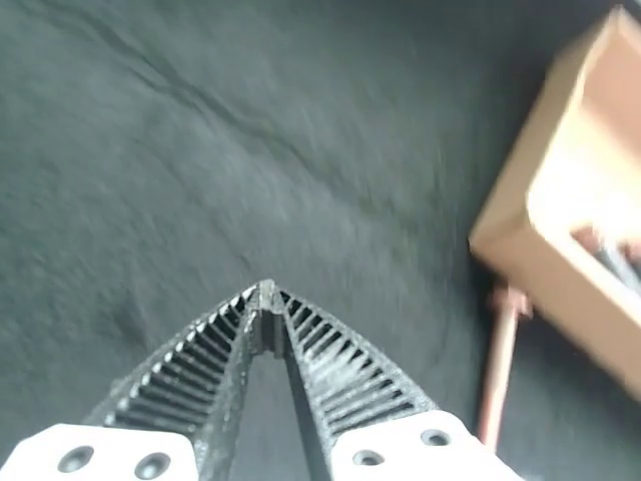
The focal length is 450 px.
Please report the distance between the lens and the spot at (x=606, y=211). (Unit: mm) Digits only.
244
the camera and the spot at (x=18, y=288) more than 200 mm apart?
no
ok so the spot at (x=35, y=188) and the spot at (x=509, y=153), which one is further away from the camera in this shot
spot at (x=509, y=153)
